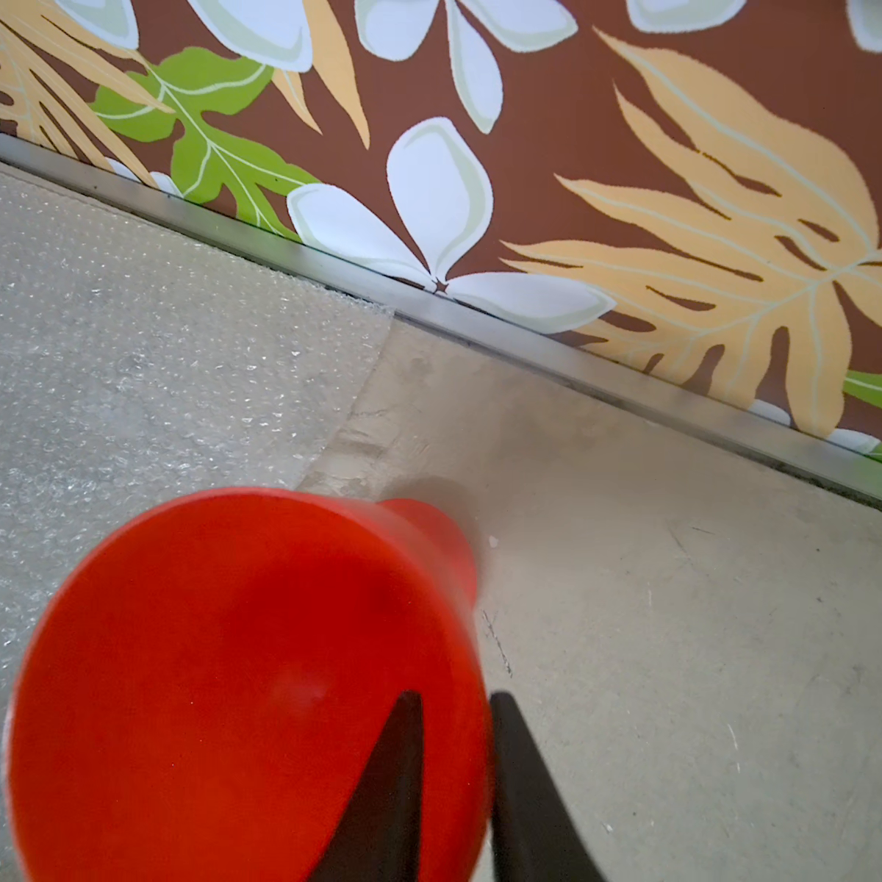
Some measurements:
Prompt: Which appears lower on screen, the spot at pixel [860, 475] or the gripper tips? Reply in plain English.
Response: The gripper tips are lower in the image.

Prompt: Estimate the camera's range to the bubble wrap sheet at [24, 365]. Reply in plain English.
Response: Roughly 31.2 centimetres.

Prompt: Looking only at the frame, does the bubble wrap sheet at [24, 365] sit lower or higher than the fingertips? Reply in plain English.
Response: In the frame, the bubble wrap sheet at [24, 365] appears higher than the fingertips.

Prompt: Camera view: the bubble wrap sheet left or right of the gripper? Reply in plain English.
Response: Left, judging by the image.

